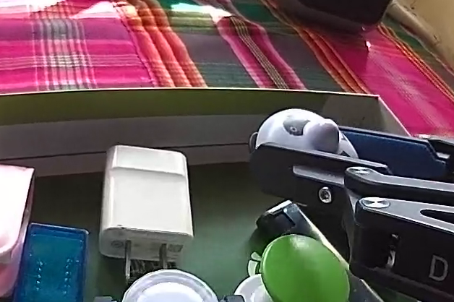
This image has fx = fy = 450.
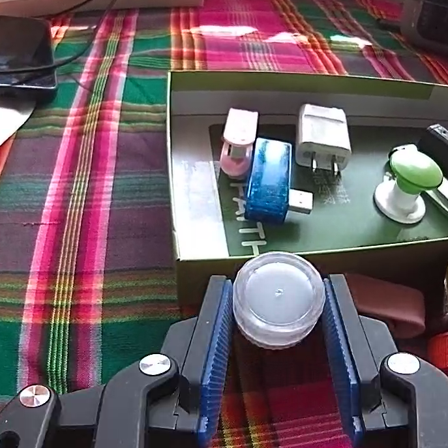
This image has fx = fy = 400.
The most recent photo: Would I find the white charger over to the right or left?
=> right
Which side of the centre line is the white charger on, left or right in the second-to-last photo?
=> left
